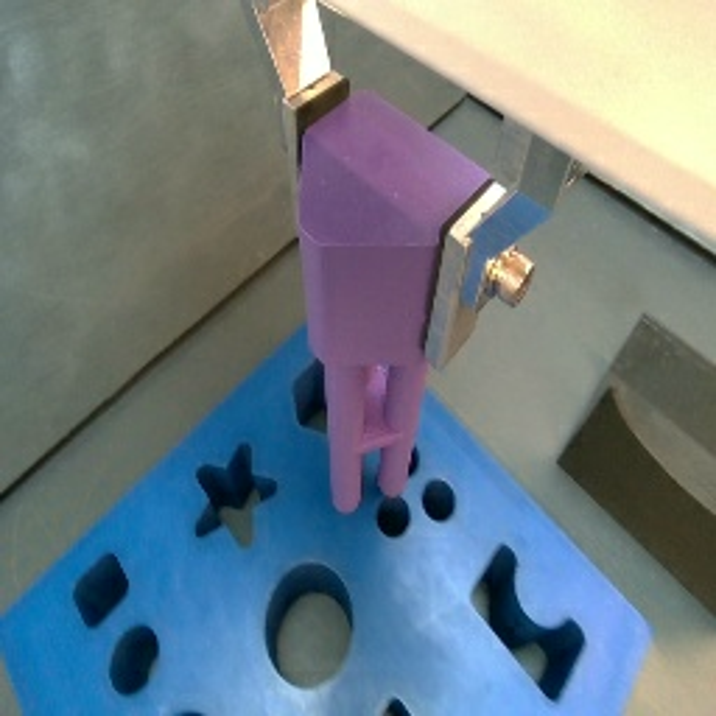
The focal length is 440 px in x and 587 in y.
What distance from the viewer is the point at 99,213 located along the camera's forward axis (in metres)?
0.310

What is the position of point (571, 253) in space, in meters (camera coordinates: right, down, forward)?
(0.205, -0.075, 0.402)

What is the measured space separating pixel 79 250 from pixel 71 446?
10.5 cm

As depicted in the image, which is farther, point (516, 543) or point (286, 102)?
point (516, 543)

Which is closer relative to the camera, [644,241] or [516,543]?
[516,543]

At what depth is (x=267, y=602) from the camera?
0.220 meters

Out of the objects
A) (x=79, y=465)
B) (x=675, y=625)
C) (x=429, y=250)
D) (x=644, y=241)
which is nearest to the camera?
(x=429, y=250)

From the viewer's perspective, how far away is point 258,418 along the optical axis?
26.6 centimetres

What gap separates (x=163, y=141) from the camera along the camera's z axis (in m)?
0.331

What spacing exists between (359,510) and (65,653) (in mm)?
152

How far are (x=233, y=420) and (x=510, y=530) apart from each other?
16.5cm

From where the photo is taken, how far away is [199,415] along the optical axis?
1.057ft

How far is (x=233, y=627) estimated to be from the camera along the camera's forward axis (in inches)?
8.45

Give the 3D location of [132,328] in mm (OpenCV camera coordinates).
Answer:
(-163, -18, 328)

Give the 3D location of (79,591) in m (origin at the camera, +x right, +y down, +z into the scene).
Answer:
(-0.139, 0.089, 0.223)

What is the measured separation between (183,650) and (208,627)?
0.043 feet

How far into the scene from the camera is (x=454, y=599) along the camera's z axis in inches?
8.74

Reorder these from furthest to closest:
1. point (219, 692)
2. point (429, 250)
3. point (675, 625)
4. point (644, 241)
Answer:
point (644, 241) > point (675, 625) > point (219, 692) > point (429, 250)

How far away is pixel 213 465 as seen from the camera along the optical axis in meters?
0.252

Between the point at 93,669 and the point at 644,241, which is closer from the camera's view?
the point at 93,669

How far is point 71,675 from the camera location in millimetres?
204

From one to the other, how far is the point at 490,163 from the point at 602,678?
0.368 metres

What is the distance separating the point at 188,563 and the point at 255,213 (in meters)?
0.231
